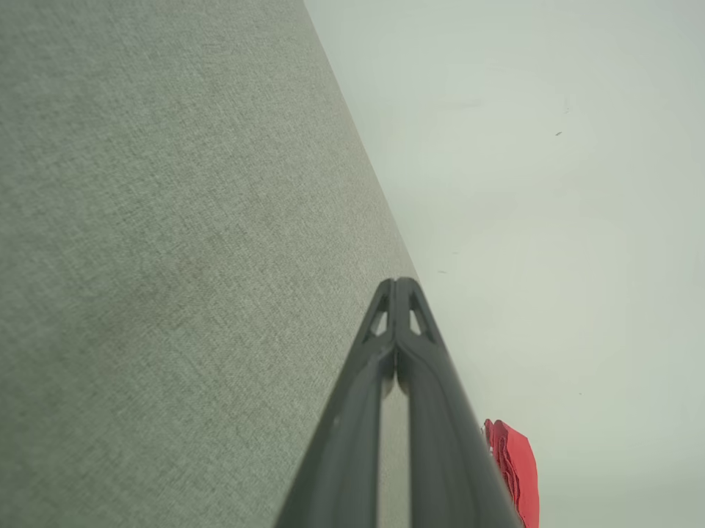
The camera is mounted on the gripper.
Operator: Give me the range from the camera to the surface at (233, 240).
Robot: ~19cm.
Operator: If I drew a straight line from the surface at (125, 493) to the surface at (163, 281), how long would it be?
Robot: ~8cm.
Operator: What distance is there between the surface at (180, 260) and the surface at (16, 438)?
Robot: ~8cm.
Operator: Length of the straight line joining the surface at (380, 268) and the surface at (53, 433)?
Robot: ~27cm.
Operator: At what distance from the camera does the surface at (380, 268) appear?
Robot: ~35cm.
Operator: Is the distance from the camera to the surface at (163, 281) smaller than the distance from the camera to the surface at (125, 493)?
Robot: No.
